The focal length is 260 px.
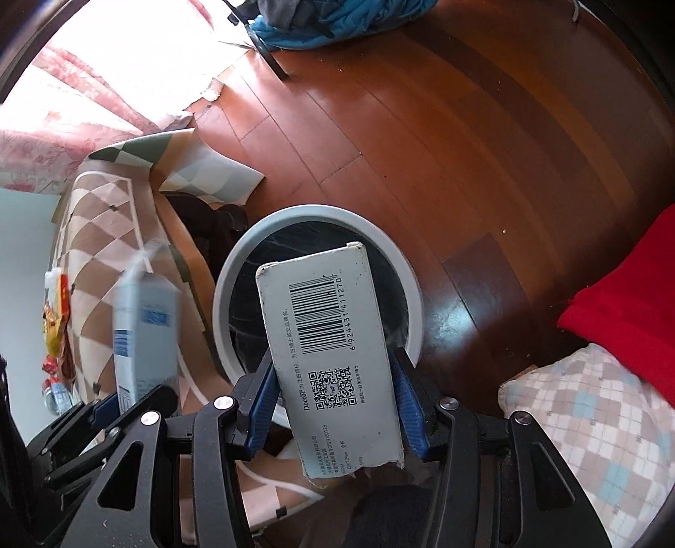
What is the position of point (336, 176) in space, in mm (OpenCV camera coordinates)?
(2, -245, 543)

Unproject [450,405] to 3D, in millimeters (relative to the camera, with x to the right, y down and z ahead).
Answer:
(39, 40, 75)

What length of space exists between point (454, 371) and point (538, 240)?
1.031 ft

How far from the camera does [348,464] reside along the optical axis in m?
0.098

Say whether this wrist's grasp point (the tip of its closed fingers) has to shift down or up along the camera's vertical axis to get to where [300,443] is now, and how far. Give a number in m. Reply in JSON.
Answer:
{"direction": "down", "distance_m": 0.032}

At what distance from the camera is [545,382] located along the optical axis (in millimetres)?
204

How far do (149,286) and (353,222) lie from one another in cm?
18.7

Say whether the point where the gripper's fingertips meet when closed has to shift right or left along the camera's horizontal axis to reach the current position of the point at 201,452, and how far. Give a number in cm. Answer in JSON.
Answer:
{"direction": "left", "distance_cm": 3.7}

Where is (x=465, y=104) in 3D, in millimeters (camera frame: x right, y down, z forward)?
(301, -422, 436)

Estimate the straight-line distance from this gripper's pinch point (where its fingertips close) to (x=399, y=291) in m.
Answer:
0.135

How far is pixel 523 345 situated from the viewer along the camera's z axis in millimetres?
406

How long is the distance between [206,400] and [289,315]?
9.25 inches

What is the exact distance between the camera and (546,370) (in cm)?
22.3

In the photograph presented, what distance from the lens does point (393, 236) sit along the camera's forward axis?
1.641 ft

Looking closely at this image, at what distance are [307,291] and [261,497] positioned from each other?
270 mm

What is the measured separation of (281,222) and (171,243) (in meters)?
0.204

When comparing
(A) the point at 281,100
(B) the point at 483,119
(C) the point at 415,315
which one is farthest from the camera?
(A) the point at 281,100

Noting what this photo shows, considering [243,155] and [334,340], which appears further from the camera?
[243,155]

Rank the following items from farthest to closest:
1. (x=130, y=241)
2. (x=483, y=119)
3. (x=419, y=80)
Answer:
1. (x=419, y=80)
2. (x=483, y=119)
3. (x=130, y=241)

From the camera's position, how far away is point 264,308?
0.103m

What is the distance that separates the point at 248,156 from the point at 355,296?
0.691m

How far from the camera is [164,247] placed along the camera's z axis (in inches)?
12.58

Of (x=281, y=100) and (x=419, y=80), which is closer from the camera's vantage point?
(x=419, y=80)

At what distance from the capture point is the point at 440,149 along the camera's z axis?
464mm

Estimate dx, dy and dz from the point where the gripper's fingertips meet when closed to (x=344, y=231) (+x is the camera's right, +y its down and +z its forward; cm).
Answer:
(0.9, -9.7, 15.1)

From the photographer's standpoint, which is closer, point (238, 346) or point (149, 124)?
point (238, 346)

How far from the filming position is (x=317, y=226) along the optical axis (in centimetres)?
29.2
